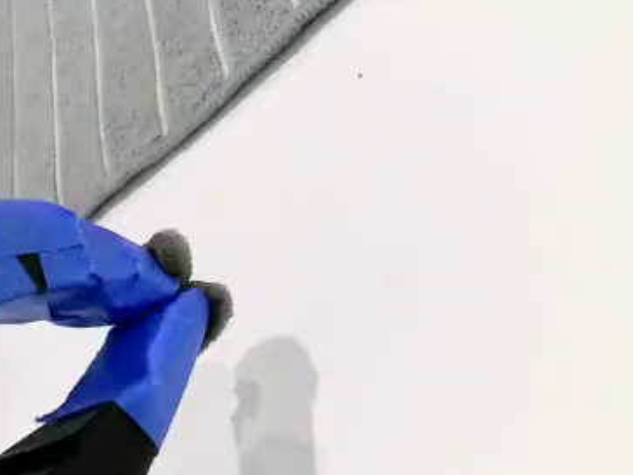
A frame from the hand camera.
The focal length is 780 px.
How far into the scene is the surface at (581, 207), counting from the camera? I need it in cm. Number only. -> 12.5
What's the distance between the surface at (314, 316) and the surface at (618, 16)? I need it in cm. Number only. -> 7.5
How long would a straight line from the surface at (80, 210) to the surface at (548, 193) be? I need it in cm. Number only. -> 14.2
